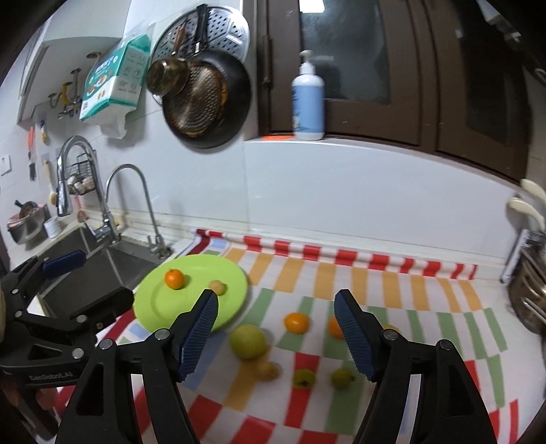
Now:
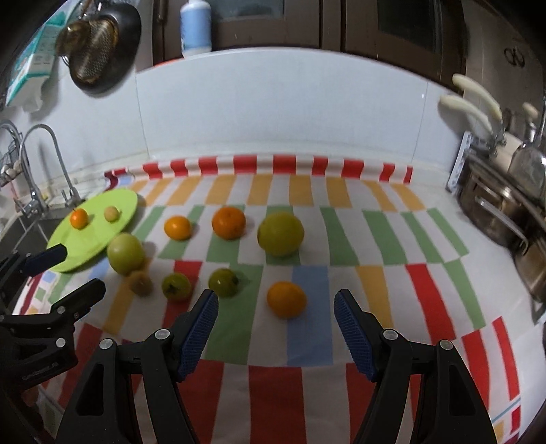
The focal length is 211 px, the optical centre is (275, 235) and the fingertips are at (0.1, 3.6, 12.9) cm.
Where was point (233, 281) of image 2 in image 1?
[350, 378]
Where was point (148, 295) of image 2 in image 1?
[271, 381]
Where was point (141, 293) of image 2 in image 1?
[265, 379]
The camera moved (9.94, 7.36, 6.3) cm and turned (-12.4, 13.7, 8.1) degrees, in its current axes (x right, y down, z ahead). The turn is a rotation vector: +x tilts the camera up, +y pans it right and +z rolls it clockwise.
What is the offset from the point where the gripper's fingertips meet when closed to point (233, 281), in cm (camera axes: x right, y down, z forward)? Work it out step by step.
Same point in image 1: (350, 378)
Lens distortion: too large to triangulate
Estimated depth ≈ 18.9 cm
Right of the camera ≈ -3.9 cm
Down from the camera ≈ 4.3 cm
Offset = (right, down, depth) − fingertips = (-3.9, 4.3, 18.9) − (0.1, 3.6, 12.9) = (-4.0, 0.7, 6.0) cm
Between the fingers? no
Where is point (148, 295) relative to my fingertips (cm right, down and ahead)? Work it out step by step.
Same point in image 1: (271, 381)
Lens distortion: too large to triangulate
Estimated depth ≈ 19.1 cm
Right of the camera ≈ -13.7 cm
Down from the camera ≈ 6.5 cm
Offset = (right, down, depth) − fingertips = (-13.7, 6.5, 19.1) − (0.1, 3.6, 12.9) = (-13.8, 2.9, 6.2) cm
Between the fingers? no
